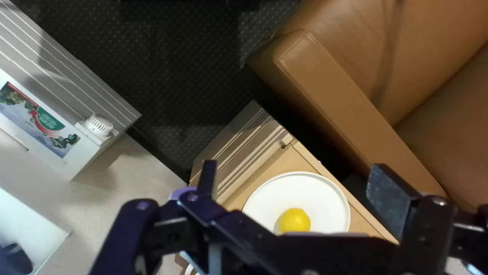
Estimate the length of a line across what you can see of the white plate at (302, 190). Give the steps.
Real size ≈ 24.6 cm
Opposite edges: (246, 202), (347, 202)
Apparent size = 347 − 246 = 101 px
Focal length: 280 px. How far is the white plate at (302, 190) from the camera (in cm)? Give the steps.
Distance = focal length × real size / apparent size = 280 × 24.6 / 101 = 68.2 cm
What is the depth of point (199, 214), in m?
0.104
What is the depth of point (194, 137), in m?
1.365
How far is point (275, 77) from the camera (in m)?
0.769
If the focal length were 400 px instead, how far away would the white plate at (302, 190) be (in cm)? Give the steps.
Distance = focal length × real size / apparent size = 400 × 24.6 / 101 = 97.4 cm
